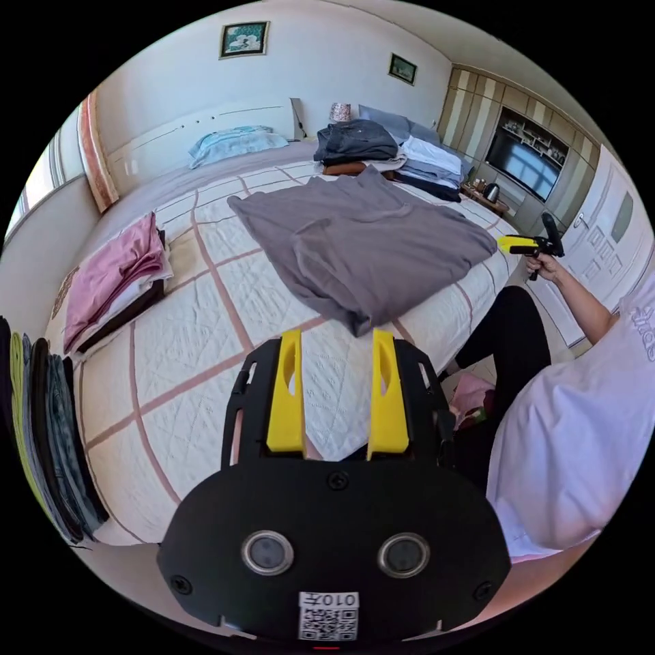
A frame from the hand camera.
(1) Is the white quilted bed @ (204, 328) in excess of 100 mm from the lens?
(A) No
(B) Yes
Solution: B
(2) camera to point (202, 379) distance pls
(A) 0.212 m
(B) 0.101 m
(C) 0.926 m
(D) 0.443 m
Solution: A
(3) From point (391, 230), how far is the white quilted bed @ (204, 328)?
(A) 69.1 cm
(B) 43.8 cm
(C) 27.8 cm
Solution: B
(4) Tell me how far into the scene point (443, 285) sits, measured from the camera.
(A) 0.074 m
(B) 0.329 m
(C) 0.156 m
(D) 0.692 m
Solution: B
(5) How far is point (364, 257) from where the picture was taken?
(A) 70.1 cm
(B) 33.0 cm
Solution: B
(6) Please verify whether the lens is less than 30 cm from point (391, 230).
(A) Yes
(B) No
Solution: B
